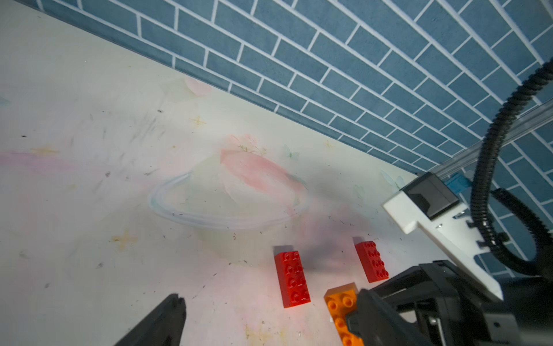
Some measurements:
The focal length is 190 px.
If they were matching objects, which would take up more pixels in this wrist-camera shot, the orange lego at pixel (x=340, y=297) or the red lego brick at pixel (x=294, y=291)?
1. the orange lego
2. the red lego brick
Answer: 1. the orange lego
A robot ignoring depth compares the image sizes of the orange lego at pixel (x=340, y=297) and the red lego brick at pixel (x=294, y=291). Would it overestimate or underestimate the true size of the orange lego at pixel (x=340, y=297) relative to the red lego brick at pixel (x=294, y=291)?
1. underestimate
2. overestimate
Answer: 2. overestimate
